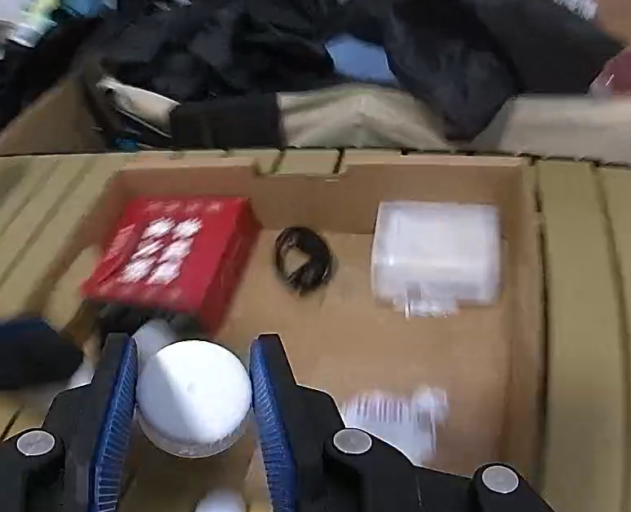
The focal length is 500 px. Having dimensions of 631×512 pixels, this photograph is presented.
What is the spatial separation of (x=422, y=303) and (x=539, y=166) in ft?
0.577

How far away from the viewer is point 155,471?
0.900 ft

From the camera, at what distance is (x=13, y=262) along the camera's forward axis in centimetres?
43.0

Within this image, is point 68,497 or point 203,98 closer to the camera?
point 68,497

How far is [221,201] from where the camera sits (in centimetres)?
37.2

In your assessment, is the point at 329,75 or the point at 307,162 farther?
the point at 329,75

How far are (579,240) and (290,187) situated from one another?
0.222 metres

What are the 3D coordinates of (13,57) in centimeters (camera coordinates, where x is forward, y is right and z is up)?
(61.1, -44.5, 30.2)

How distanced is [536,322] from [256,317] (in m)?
0.186

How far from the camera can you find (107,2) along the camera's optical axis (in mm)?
778

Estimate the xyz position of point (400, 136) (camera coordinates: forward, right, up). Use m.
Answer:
(0.461, 0.084, 0.110)

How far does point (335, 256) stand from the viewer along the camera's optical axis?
0.362 metres

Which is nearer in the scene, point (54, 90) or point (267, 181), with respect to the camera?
point (267, 181)

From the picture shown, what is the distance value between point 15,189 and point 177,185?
295 mm

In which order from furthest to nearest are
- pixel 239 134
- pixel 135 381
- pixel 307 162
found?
1. pixel 239 134
2. pixel 307 162
3. pixel 135 381

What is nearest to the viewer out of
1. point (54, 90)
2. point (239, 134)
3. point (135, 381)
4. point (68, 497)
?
point (68, 497)

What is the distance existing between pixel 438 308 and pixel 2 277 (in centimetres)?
39.3

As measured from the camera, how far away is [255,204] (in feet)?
1.220

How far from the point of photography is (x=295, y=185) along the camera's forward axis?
13.93 inches

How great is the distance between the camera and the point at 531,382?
22.3cm

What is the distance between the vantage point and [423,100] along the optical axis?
42.0 cm

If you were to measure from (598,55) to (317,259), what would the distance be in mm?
288

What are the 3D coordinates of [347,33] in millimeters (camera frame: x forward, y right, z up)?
(657, 56, 307)
